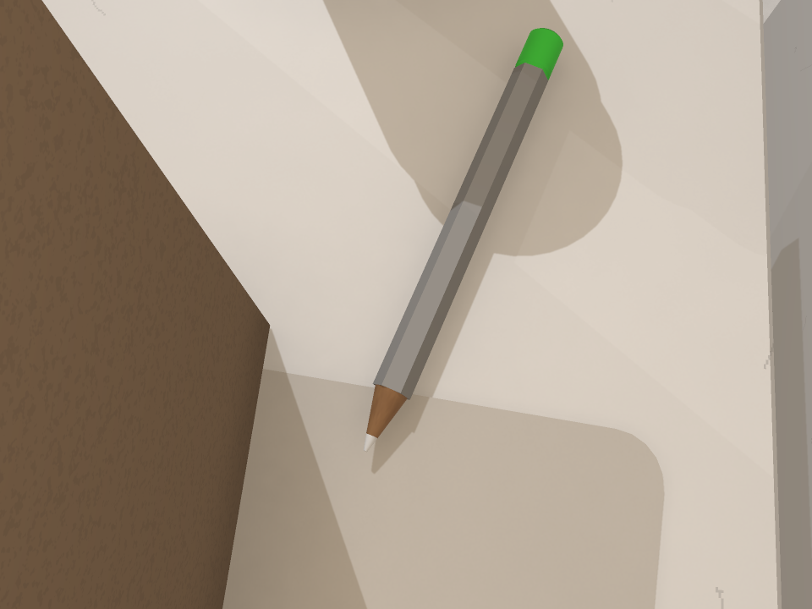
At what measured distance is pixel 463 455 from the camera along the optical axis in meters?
0.217

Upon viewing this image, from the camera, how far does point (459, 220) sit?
0.733 ft

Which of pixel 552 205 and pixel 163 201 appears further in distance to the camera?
pixel 552 205

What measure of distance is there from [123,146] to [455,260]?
0.405 feet

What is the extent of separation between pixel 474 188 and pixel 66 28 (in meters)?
0.139

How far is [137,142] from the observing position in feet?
0.373

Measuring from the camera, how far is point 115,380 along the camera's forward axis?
0.116m

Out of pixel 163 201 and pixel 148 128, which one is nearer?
pixel 163 201

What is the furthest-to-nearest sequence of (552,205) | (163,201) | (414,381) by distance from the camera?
(552,205)
(414,381)
(163,201)

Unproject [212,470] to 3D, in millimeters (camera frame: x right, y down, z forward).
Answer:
(-43, 37, 180)

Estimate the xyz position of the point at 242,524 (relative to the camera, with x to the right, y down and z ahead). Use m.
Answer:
(-0.043, 0.058, 0.212)

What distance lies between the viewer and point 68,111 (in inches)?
3.63

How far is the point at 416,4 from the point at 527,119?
2.18 inches

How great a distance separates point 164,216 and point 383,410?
9.8cm

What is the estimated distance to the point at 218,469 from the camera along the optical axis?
185 millimetres

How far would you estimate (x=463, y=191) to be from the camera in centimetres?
22.8

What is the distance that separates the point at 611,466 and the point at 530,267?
2.35 inches

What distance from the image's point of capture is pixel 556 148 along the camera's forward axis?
241mm

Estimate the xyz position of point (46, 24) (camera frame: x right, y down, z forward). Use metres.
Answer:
(-0.038, -0.030, 0.085)

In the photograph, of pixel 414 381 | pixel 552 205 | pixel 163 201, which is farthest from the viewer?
pixel 552 205

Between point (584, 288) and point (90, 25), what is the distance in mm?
173

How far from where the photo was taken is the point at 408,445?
8.58 inches
